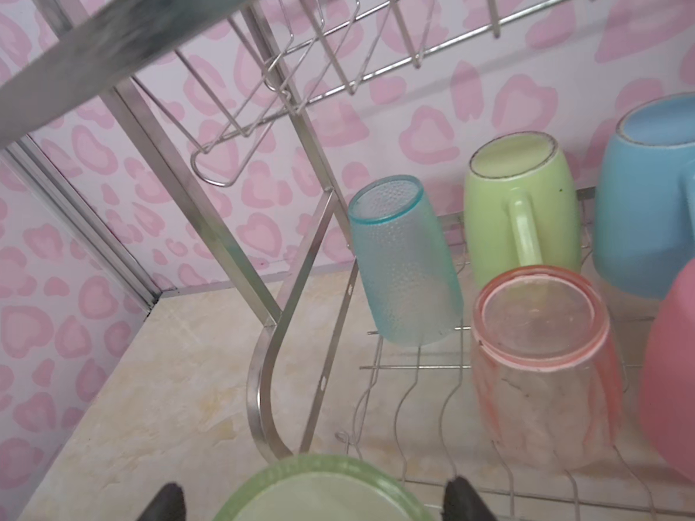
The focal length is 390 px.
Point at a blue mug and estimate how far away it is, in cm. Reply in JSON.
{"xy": [673, 185], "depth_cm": 22.3}
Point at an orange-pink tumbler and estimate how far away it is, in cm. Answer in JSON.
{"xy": [540, 368], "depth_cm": 19.0}
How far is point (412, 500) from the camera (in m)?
0.088
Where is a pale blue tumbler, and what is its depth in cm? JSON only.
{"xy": [407, 261], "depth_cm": 28.5}
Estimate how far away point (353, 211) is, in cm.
29.3
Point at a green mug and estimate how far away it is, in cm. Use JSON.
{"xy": [518, 210], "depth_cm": 26.1}
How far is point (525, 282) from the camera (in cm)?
22.0
